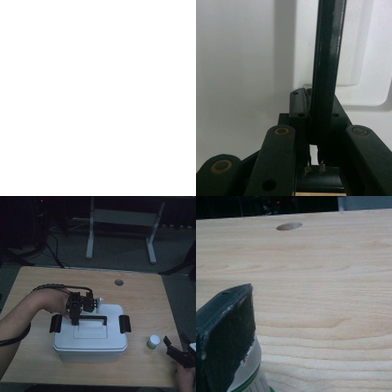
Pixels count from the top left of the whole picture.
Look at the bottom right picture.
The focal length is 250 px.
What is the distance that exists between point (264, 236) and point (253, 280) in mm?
161

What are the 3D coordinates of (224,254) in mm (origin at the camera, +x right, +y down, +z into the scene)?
(-105, -60, 396)

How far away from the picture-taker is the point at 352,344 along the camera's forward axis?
183 millimetres

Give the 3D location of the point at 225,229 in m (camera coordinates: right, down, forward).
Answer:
(-0.136, -0.130, 0.521)

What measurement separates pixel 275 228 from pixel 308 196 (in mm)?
1653

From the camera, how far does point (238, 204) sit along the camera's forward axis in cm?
197.4

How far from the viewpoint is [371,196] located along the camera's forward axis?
4.754 ft

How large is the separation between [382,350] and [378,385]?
0.101ft

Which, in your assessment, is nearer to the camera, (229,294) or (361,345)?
(229,294)

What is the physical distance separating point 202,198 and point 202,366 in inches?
87.46

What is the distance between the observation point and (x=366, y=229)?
1.273 ft

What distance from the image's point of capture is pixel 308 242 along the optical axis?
0.380 meters

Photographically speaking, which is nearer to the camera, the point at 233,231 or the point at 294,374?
the point at 294,374

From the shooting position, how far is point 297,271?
11.95 inches

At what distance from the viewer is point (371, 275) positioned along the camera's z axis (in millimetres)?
263

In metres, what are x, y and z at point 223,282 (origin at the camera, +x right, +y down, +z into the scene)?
(-0.084, -0.014, 0.313)

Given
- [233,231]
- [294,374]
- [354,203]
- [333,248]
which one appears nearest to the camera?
[294,374]

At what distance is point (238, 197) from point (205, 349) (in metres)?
2.061

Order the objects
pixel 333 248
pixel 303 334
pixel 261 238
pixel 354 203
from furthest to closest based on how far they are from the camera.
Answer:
pixel 354 203
pixel 261 238
pixel 333 248
pixel 303 334

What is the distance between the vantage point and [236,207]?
1988 millimetres

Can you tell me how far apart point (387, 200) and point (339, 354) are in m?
1.496

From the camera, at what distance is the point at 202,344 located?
0.068 meters

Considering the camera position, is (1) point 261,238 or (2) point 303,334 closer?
(2) point 303,334
